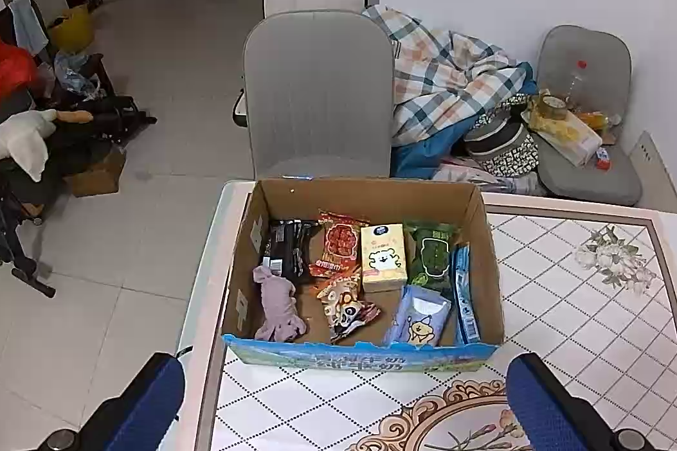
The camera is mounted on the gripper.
**A caption banner slides in from one edge of the photo. From which edge, top or bottom, must it come to cover the black packet @ x=292, y=250 before the light blue tissue pack @ x=421, y=318?**
top

**If the image is given a quarter turn counterclockwise, would the light blue tissue pack @ x=421, y=318 end up below or above the black packet @ x=292, y=250?**
above

**If a scanner bar swept this photo starting at its right side, which would it pass over sooner, the light blue tissue pack @ x=421, y=318 or the purple plush toy?**
the light blue tissue pack

**If a scanner swept across the photo starting from its left edge, which would it reach first, the yellow tissue pack @ x=382, y=257 or the purple plush toy?**
the purple plush toy

